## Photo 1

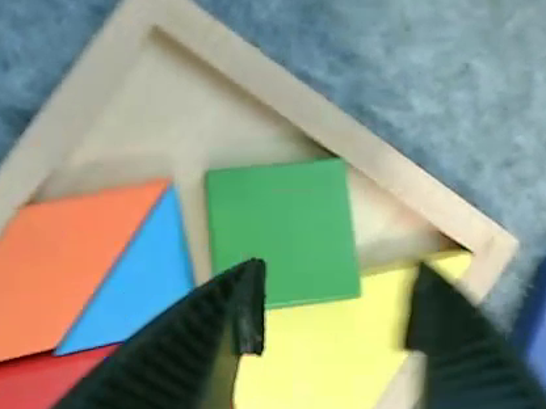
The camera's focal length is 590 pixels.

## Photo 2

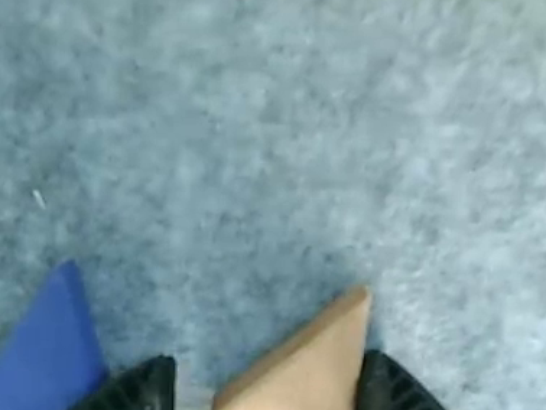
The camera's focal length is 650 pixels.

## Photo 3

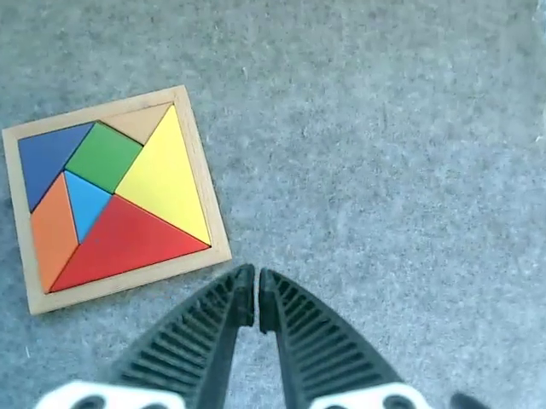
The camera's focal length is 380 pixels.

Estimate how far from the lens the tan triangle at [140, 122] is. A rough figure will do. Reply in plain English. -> The range from the camera to the tan triangle at [140, 122] is 25 cm.
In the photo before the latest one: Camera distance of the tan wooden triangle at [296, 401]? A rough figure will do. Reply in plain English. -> In camera coordinates, the tan wooden triangle at [296, 401] has a depth of 11 cm.
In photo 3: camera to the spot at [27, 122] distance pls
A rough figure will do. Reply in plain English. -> The spot at [27, 122] is at a depth of 25 cm.
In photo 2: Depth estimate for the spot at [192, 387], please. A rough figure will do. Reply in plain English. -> The scene depth at the spot at [192, 387] is 12 cm.
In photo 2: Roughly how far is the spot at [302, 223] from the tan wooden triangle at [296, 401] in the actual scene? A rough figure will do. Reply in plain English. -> The real-world distance between the spot at [302, 223] and the tan wooden triangle at [296, 401] is approximately 3 cm.
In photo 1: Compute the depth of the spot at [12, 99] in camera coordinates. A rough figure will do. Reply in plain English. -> The distance from the camera to the spot at [12, 99] is 15 cm.
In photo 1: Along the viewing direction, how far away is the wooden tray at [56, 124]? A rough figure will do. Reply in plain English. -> The distance from the camera to the wooden tray at [56, 124] is 14 cm.
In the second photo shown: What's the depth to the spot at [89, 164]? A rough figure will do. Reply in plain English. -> The spot at [89, 164] appears at a camera distance of 11 cm.
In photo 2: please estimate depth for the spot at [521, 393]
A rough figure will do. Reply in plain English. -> Looking through the camera, the spot at [521, 393] is about 12 cm away.
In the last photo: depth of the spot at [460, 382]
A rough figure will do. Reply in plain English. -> Along the camera's viewing axis, the spot at [460, 382] is 24 cm out.
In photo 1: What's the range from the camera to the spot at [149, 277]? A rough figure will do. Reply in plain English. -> Looking through the camera, the spot at [149, 277] is about 15 cm away.
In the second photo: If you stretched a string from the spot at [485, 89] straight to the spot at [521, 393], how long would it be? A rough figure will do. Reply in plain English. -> Straight-line distance, the spot at [485, 89] to the spot at [521, 393]: 6 cm.
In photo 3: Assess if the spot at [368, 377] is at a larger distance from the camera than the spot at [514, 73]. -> Nope.
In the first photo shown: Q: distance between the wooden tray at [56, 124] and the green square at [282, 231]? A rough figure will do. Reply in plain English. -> The 3D distance between the wooden tray at [56, 124] and the green square at [282, 231] comes to 6 cm.
